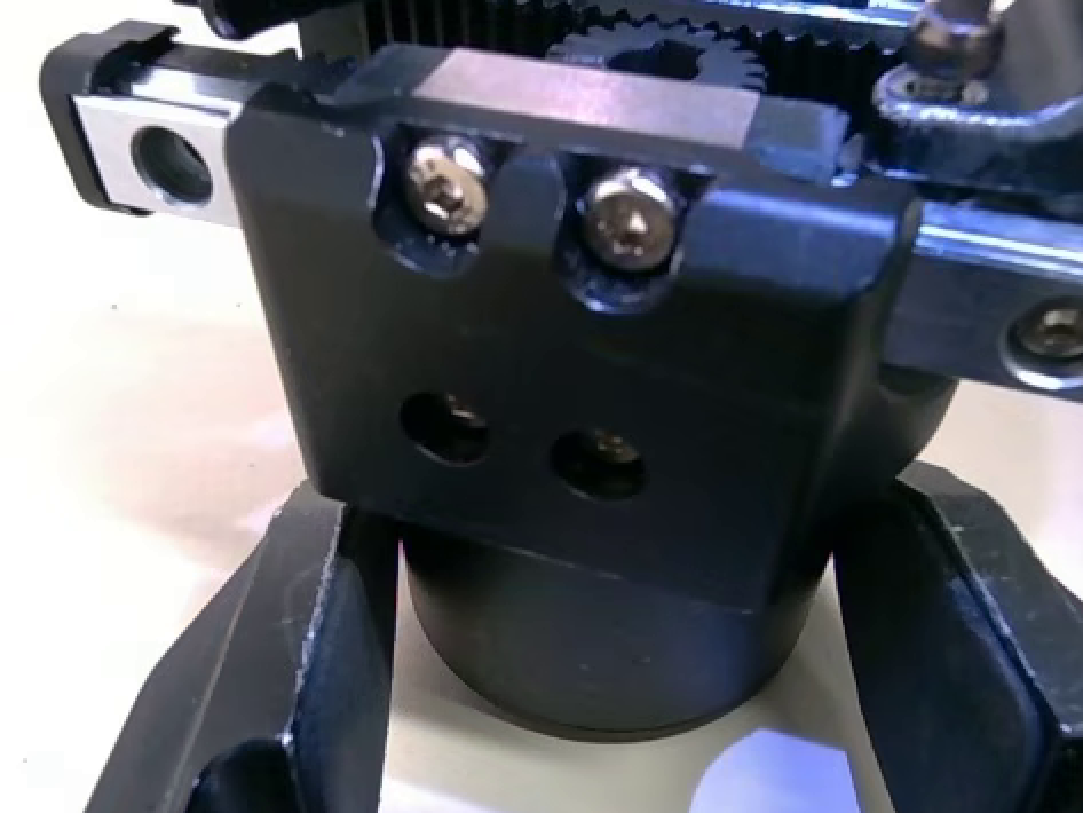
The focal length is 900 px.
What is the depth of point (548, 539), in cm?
6.3
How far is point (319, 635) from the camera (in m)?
0.06
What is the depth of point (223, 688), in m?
0.06
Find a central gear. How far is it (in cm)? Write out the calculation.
Location: (681, 53)
Endpoints: (571, 35), (761, 65)
Apparent span = sqrt((761 - 571)^2 + (65 - 35)^2) = 192 px
Real span ≈ 1.4 cm
Distance from the camera = focal length * real span / apparent span = 900 * 1.4 / 192 = 6.6 cm
